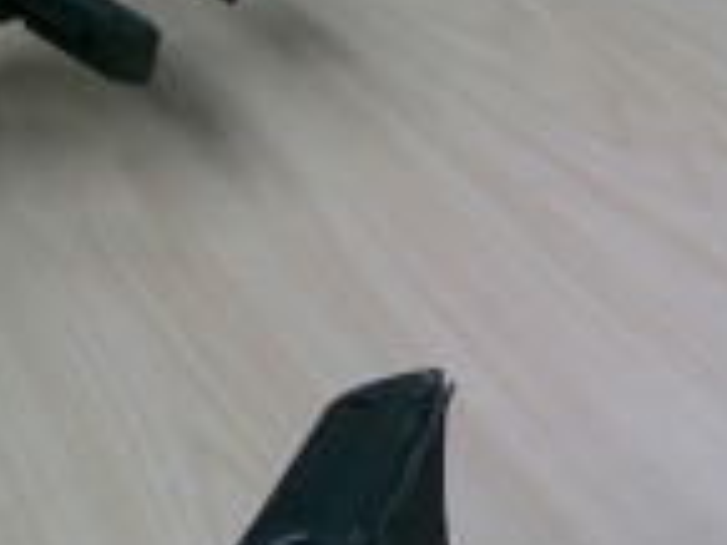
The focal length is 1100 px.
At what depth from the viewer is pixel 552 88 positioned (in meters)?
0.392

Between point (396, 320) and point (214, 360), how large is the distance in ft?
0.190

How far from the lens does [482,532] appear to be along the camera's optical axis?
0.277m

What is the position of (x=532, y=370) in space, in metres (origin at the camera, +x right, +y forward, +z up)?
(0.049, 0.308, -0.028)

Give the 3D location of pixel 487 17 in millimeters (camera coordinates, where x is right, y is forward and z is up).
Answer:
(50, 435, 99)

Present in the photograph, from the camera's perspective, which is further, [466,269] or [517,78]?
[517,78]

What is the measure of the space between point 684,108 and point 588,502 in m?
0.155

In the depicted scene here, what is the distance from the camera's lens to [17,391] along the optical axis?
36.6 cm

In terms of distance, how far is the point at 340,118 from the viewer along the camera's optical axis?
0.417 m

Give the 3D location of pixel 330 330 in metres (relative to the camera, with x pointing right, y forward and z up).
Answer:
(-0.009, 0.343, -0.018)

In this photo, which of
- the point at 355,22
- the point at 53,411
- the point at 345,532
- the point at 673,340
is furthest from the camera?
the point at 355,22

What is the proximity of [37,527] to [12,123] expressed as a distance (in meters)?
0.205

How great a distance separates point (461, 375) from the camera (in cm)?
31.5

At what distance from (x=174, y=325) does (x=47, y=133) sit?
13.5 cm

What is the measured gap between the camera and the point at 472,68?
41.5 centimetres

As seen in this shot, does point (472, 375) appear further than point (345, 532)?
Yes

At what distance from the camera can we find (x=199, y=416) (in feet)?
1.101

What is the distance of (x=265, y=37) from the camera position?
47.0 cm

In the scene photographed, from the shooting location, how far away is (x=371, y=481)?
8.2 centimetres

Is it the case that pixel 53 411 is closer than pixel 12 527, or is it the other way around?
pixel 12 527

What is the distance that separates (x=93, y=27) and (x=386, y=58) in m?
0.114

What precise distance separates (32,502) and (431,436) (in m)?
0.265

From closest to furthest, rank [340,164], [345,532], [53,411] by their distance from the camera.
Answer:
[345,532], [53,411], [340,164]
